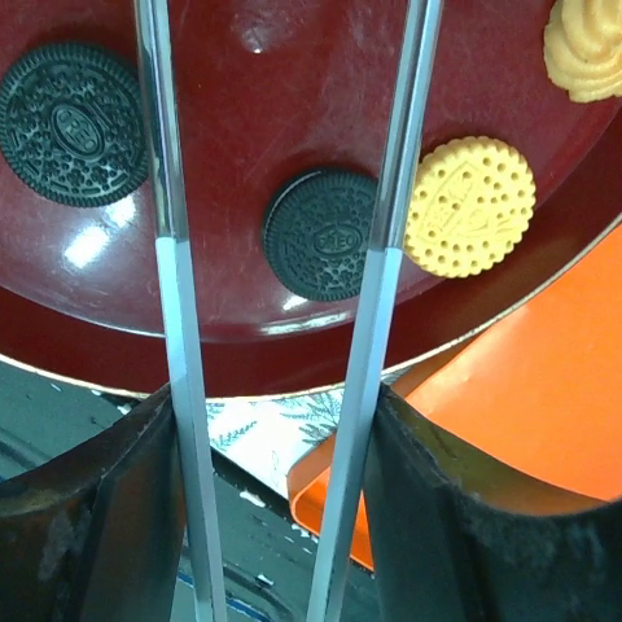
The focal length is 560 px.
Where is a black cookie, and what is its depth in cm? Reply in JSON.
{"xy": [65, 115], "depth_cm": 15.5}
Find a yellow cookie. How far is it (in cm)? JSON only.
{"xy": [473, 197], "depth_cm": 18.6}
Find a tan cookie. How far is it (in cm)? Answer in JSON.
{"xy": [610, 38], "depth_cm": 16.6}
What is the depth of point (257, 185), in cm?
18.5
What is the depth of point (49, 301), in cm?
19.4
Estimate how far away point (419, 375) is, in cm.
23.0
